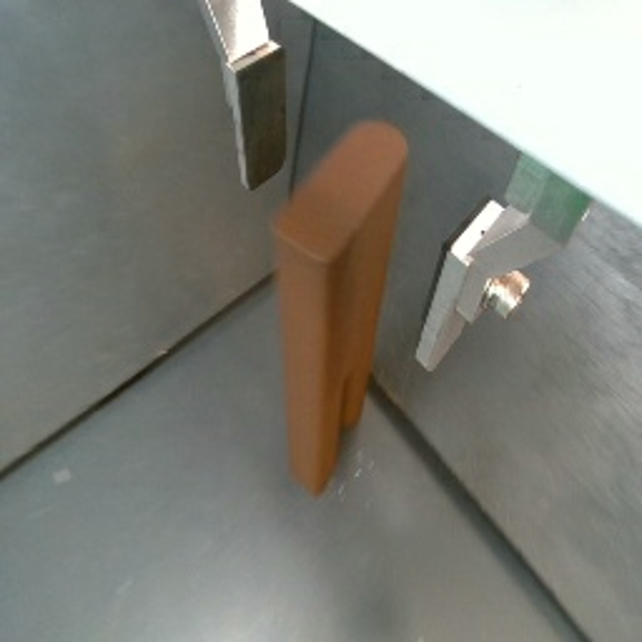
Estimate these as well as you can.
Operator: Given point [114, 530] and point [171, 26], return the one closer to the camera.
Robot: Point [114, 530] is nearer the lens.
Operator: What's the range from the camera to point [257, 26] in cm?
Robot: About 11.7 cm.
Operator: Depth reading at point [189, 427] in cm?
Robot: About 25.7 cm.
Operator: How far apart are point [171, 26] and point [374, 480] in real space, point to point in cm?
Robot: Around 26.3 cm.
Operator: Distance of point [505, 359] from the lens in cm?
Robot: Maybe 22.2 cm.
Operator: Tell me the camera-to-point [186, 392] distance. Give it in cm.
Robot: 26.9 cm from the camera.
